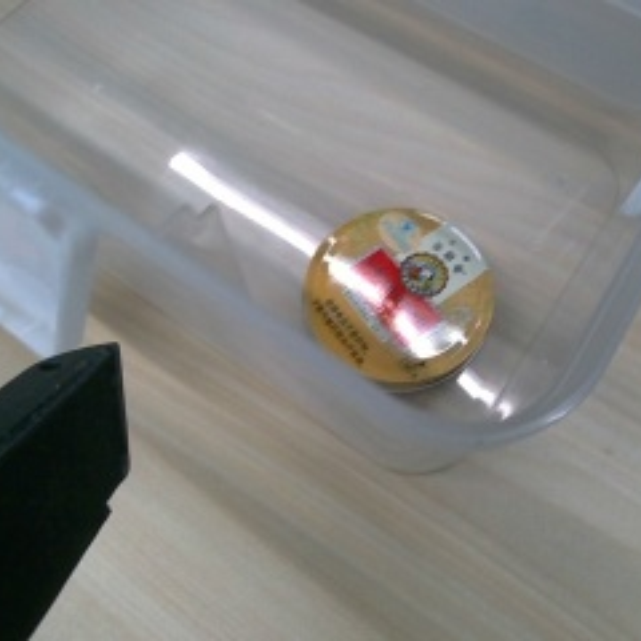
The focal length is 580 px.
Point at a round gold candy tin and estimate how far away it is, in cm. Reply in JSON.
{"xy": [396, 276], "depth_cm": 21.6}
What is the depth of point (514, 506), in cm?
21.2
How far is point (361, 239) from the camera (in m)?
0.221
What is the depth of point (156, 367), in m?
0.229
